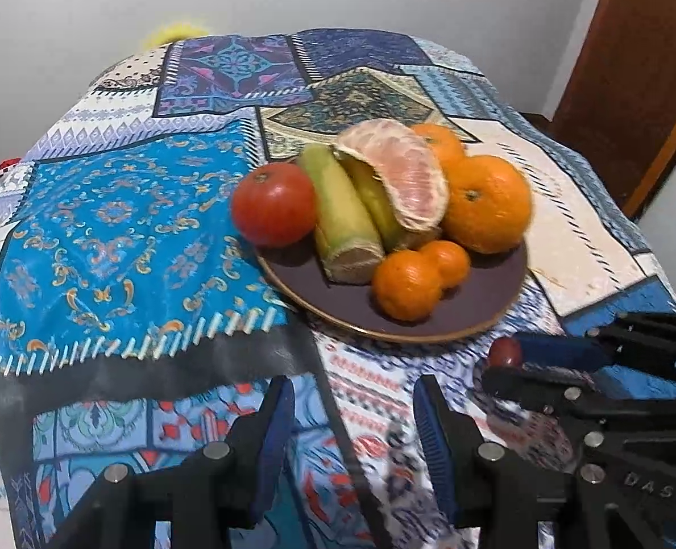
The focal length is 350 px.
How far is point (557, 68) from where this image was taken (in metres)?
1.568

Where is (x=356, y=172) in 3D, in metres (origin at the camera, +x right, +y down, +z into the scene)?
(0.012, -0.070, 0.232)

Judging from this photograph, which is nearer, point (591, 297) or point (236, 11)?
point (591, 297)

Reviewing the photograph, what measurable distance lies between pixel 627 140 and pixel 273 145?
196.3 centimetres

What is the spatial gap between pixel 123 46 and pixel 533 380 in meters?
1.365

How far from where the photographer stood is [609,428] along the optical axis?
0.091m

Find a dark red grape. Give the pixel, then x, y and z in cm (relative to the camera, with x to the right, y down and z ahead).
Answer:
[505,352], at (8.3, 3.8, 15.8)

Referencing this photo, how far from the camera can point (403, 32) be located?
120.1cm

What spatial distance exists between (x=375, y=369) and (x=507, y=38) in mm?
1912

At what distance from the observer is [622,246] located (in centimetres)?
28.1

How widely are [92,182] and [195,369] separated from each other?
0.210 metres

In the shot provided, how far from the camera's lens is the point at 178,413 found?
15.4 cm

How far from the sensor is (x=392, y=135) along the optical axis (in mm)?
221

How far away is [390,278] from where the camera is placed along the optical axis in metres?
0.175

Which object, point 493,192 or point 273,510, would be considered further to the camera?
point 493,192

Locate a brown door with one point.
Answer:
(650, 60)

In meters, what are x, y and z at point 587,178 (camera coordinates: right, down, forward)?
(0.314, -0.129, 0.352)

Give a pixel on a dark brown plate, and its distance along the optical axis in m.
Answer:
(411, 334), 0.177 m

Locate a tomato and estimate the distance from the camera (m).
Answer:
(274, 212), 0.180 m

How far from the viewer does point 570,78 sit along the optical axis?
1.521 meters
